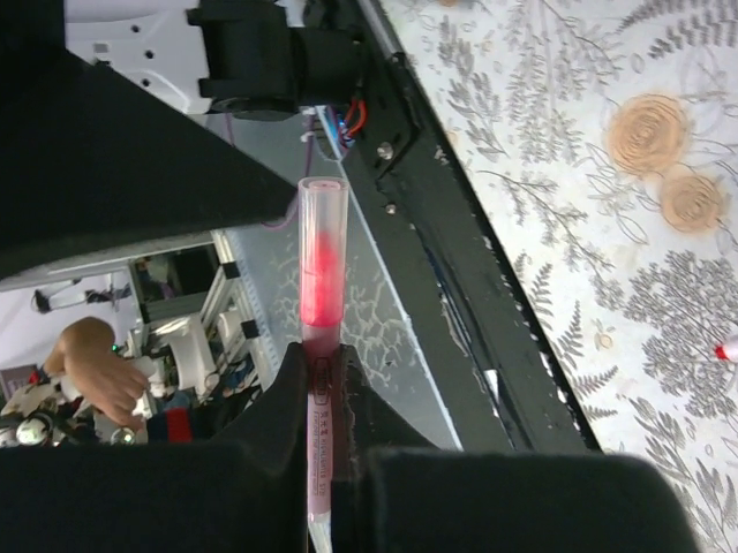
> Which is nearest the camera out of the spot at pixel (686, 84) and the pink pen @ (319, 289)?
pink pen @ (319, 289)
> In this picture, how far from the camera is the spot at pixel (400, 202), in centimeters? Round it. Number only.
43
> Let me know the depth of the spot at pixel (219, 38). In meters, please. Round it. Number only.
0.34
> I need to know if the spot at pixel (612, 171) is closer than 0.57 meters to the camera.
yes
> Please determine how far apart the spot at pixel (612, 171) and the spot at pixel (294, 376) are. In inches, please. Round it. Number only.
10
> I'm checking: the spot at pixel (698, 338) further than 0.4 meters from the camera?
no
